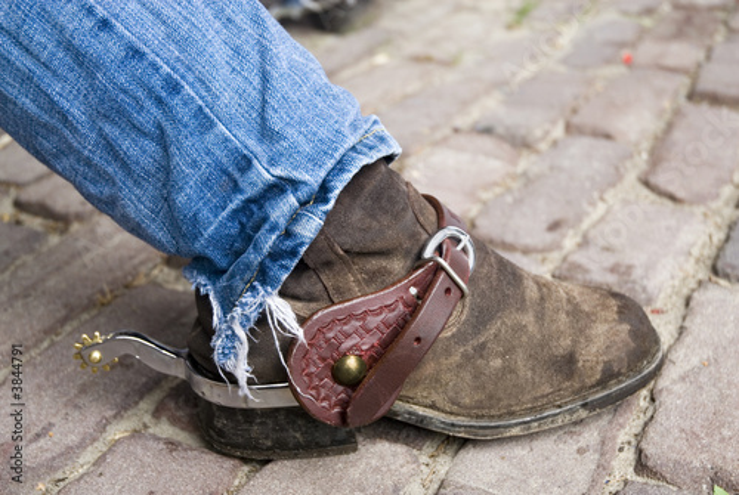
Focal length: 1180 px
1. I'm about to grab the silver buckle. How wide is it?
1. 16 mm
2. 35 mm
2
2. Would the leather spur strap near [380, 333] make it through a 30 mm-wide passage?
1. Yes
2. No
2
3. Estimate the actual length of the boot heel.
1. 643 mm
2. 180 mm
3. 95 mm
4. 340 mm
3
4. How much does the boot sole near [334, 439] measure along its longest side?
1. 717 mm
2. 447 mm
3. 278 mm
3
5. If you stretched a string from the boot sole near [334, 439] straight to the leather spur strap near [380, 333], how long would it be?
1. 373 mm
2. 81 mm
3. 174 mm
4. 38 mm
2
